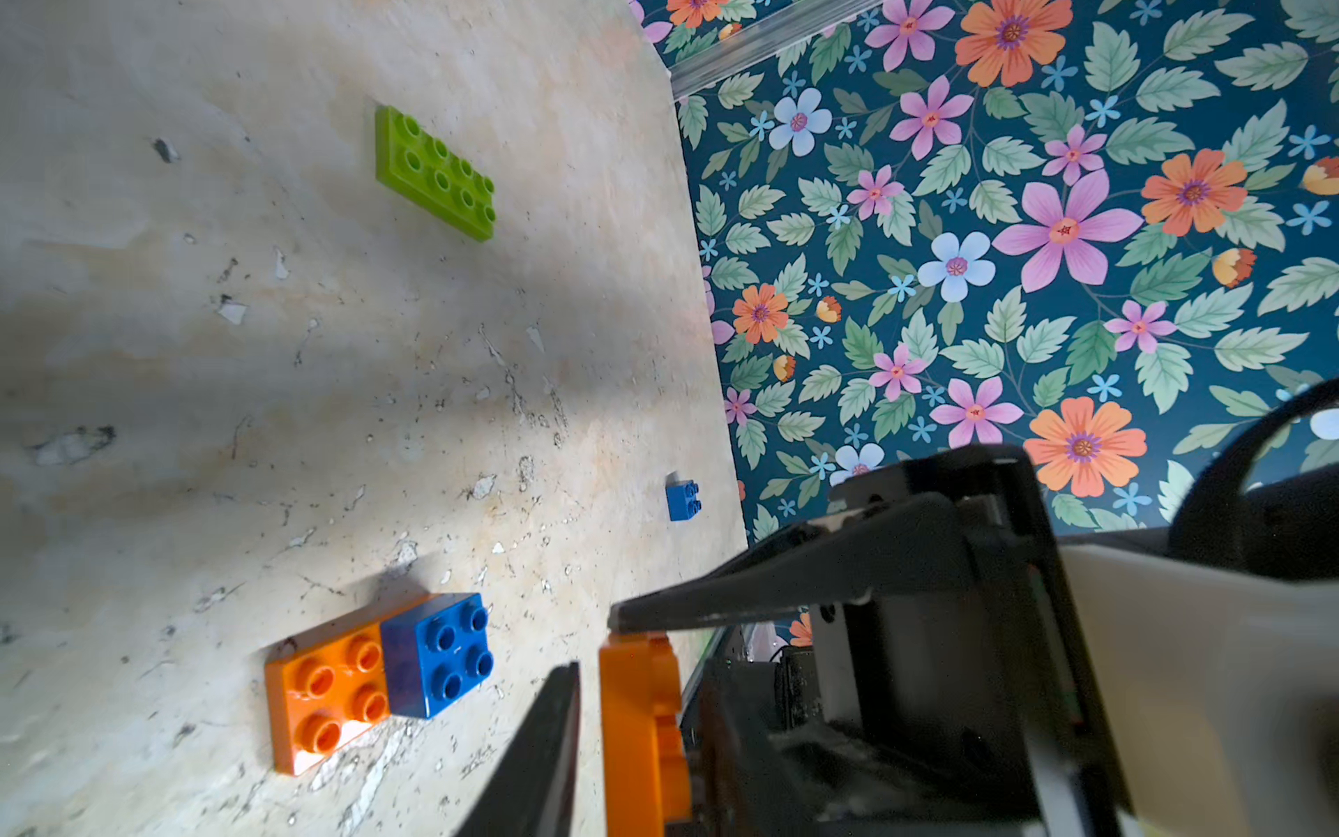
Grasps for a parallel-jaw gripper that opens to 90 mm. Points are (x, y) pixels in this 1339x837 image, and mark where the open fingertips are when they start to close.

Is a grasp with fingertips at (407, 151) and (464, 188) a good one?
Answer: No

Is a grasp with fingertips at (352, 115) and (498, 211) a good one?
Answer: Yes

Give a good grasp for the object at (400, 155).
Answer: [[437, 135], [439, 236]]

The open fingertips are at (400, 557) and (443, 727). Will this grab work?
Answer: Yes

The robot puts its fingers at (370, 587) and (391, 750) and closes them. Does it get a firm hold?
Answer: Yes

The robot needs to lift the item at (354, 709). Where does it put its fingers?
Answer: [[370, 589], [391, 749]]

